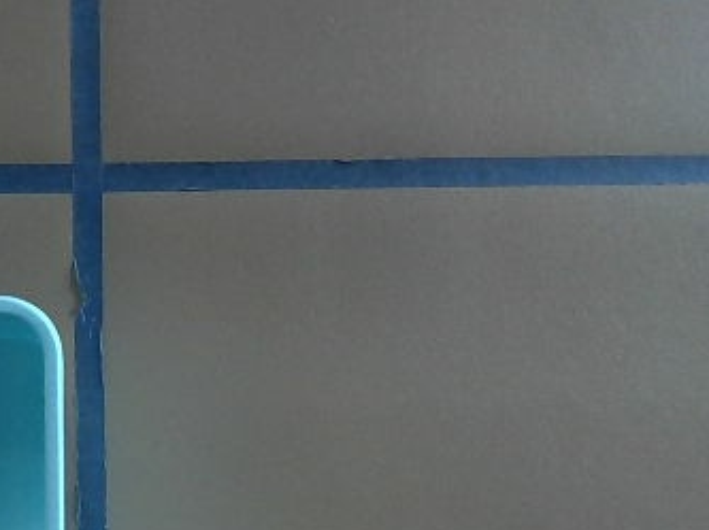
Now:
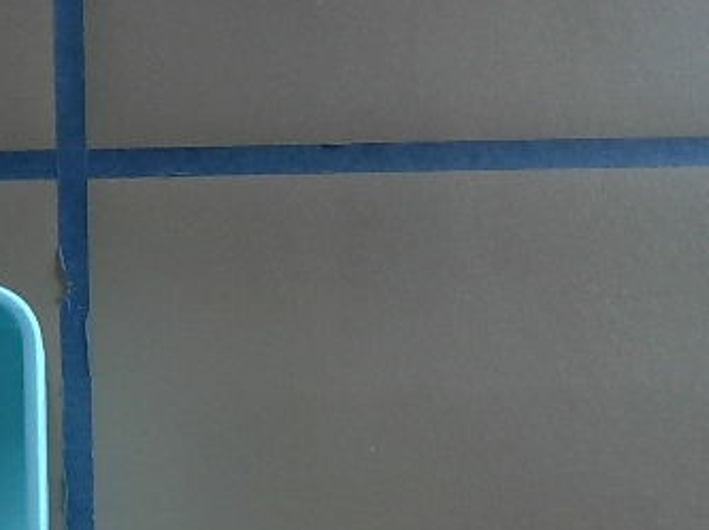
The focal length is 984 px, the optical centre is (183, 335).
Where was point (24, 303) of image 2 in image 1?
[45, 316]
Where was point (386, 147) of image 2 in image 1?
[397, 164]
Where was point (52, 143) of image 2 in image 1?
[68, 157]
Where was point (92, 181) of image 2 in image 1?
[107, 195]
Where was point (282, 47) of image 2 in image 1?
[294, 65]
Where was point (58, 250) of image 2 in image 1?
[73, 262]
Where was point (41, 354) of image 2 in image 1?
[61, 367]
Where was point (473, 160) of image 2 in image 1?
[482, 177]
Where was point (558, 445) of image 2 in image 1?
[565, 458]
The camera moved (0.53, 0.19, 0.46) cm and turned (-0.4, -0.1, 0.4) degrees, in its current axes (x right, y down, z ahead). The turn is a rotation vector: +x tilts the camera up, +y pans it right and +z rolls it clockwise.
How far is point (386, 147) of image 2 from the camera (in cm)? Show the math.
In image 1: (397, 164)
Lens distortion: small
With the camera's turn undone = (397, 164) rotated by (0.4, 0.1, -0.4) degrees = (398, 155)
Disparity in x = 398 - 386 = 12 px
Pixels from centre = 398 - 183 = 215 px
Depth = (focal length × move right - pixels from centre × move ahead) / disparity = (984 × 0.53 - 215 × 0.46) / 12 = (521.52 - 98.9) / 12 = 422.62 / 12 = 35.2 cm
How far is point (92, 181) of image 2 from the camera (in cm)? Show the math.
In image 1: (107, 195)
Lens distortion: small
With the camera's turn undone = (107, 195) rotated by (0.4, 0.1, -0.4) degrees = (108, 189)
Disparity in x = 108 - 92 = 16 px
Pixels from centre = 108 - 183 = -75 px
Depth = (focal length × move right - pixels from centre × move ahead) / disparity = (984 × 0.53 - (-75) × 0.46) / 16 = (521.52 - (-34.5)) / 16 = 556.02 / 16 = 34.8 cm
